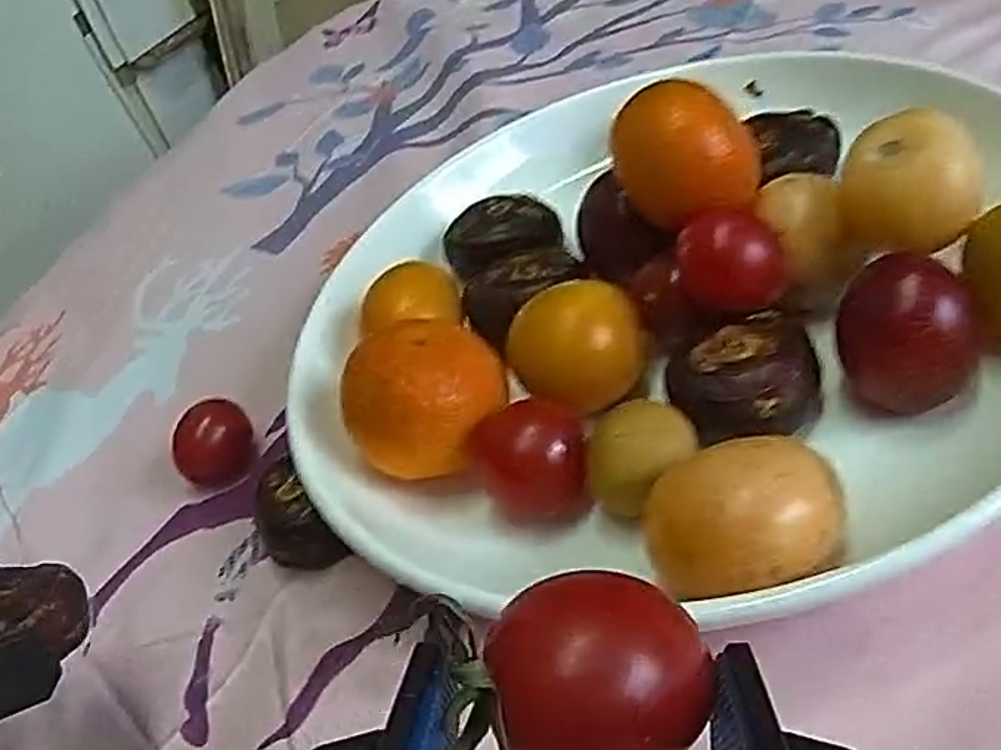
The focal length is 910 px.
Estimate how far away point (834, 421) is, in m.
0.236
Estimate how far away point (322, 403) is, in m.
0.271
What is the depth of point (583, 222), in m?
0.290
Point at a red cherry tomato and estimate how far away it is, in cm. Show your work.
Position in the image: (600, 684)
Edges: (496, 703), (711, 655)
Size in pixels = √((711 - 496)² + (703 - 655)²) = 220 px
Actual size ≈ 2.9 cm
Distance from the camera = focal length · actual size / size in pixels = 910 · 2.9 / 220 = 12.0 cm
